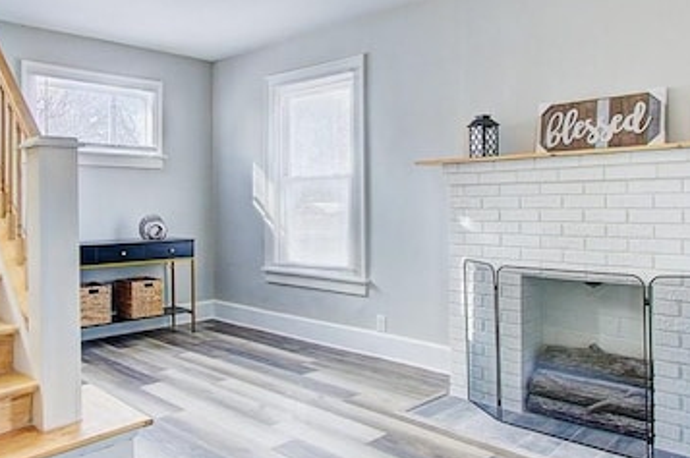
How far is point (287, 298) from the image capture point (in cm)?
502

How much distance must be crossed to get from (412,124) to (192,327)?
8.49 ft

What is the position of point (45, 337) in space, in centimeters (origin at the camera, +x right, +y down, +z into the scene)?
(-117, 42, 220)

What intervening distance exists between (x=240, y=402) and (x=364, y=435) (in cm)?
79

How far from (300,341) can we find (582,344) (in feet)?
7.33

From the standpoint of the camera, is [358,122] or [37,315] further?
[358,122]

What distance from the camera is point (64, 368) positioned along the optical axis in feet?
7.38

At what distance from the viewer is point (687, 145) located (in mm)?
2763

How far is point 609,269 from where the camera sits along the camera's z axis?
3.06 metres

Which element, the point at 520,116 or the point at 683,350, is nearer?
the point at 683,350

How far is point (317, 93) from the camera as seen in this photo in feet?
15.6

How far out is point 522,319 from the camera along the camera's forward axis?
3.35 metres

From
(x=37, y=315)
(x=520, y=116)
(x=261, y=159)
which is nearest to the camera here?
(x=37, y=315)

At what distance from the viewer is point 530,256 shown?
3.30m

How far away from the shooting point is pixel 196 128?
17.9 feet

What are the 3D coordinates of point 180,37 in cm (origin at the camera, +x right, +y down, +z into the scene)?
(-136, -158, 473)

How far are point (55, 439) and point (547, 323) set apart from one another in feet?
8.30

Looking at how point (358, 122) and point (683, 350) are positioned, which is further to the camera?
point (358, 122)

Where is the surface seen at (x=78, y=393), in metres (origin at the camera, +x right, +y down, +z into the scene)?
(-1.08, 0.66, 2.30)

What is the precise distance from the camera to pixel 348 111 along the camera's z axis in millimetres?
4569

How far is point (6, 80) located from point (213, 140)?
312 cm

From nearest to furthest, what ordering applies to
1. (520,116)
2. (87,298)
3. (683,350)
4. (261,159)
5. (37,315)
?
1. (37,315)
2. (683,350)
3. (520,116)
4. (87,298)
5. (261,159)

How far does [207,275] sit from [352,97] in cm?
229
